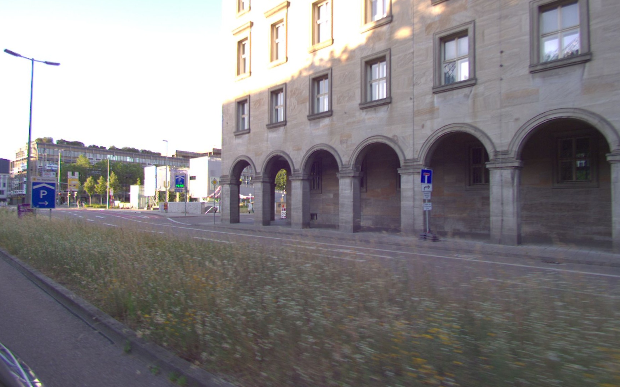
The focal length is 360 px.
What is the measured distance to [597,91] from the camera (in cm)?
1195

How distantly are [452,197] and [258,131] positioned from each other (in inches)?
499

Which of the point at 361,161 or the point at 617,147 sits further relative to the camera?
the point at 361,161

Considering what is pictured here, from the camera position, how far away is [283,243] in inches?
607

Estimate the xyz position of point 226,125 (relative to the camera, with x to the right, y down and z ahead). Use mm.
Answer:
(-6206, -4882, 26207)

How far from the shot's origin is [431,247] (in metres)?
13.8

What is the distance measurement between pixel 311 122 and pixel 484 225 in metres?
10.4

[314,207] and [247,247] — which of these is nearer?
[247,247]

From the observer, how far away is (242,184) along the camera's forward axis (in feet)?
88.5

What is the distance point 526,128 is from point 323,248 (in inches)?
339

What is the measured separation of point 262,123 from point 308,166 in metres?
4.87

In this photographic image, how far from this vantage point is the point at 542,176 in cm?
1588

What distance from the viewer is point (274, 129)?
885 inches

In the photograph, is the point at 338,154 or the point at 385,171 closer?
the point at 338,154

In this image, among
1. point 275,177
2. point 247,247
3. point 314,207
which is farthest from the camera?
point 275,177

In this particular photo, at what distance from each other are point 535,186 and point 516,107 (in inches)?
175

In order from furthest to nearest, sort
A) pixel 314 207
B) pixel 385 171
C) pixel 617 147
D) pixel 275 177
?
1. pixel 275 177
2. pixel 314 207
3. pixel 385 171
4. pixel 617 147

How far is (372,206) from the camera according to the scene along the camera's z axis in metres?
21.6

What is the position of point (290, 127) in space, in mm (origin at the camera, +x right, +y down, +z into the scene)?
(-1205, -3932, 21588)

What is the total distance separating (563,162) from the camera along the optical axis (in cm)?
1565

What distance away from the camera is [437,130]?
15.5 meters

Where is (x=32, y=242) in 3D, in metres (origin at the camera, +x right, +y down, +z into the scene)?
(-6.70, 1.14, 8.44)

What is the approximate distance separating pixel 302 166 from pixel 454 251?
10232mm
